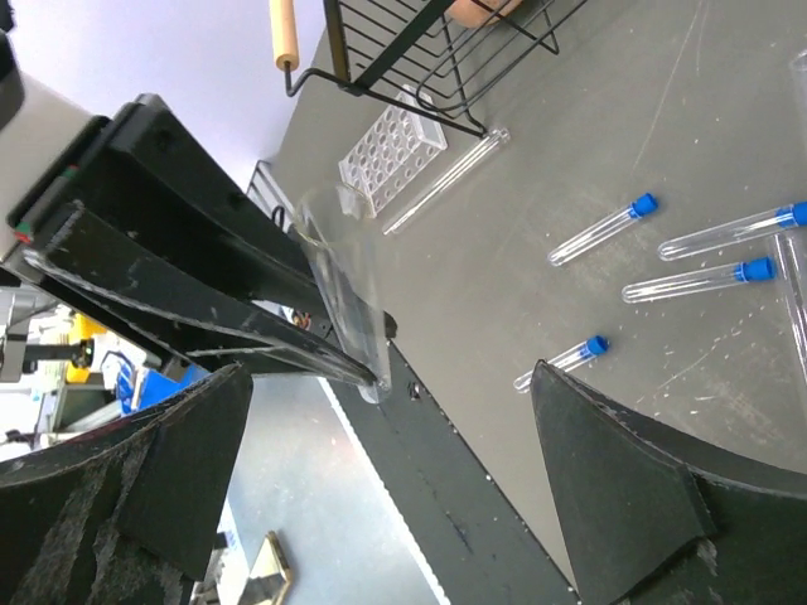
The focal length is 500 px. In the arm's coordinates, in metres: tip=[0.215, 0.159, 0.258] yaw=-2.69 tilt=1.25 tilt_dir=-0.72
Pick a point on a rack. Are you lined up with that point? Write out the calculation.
Rack: at (391, 44)
Going straight down, the gripper lands at: (689, 388)
Gap right in the image ≈ -0.113 m
Gap up in the image ≈ 0.232 m
Image right, in the arm's axes = (cos(yaw), sin(yaw)) = (cos(-2.69), sin(-2.69)) = (-0.900, -0.436)
Image up, in the arm's axes = (-sin(yaw), cos(yaw)) = (0.436, -0.900)
Move = gap right × image right + gap up × image up = -0.113 × (-0.900, -0.436) + 0.232 × (0.436, -0.900) = (0.203, -0.160) m
Target = tip + move = (0.215, 0.159) + (0.203, -0.160) = (0.418, -0.001) m
Distance to move = √(0.203² + (-0.160)²) = 0.258 m
Lined up (within 0.02 m)? 0.258 ≥ 0.02, so no
